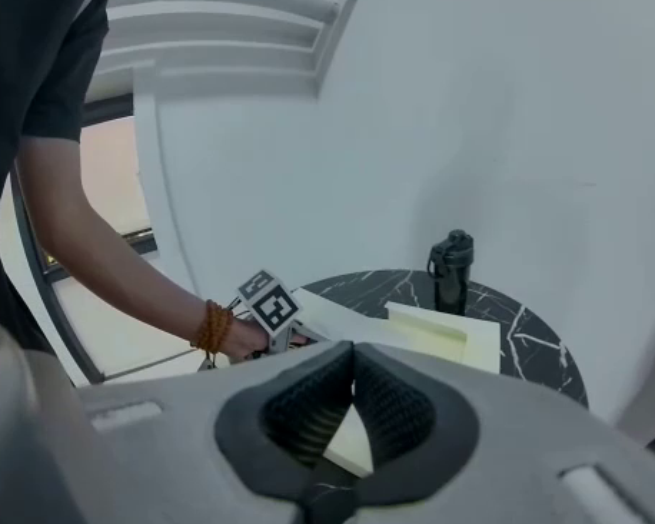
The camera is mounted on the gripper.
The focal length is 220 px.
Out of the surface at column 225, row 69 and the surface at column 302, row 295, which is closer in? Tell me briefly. The surface at column 302, row 295 is nearer.
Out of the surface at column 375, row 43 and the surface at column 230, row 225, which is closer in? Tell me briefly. The surface at column 375, row 43 is nearer.
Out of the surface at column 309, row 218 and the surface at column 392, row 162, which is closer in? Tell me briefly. The surface at column 392, row 162 is nearer.
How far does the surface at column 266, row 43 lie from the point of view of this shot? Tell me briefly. Looks like 94.6 cm.
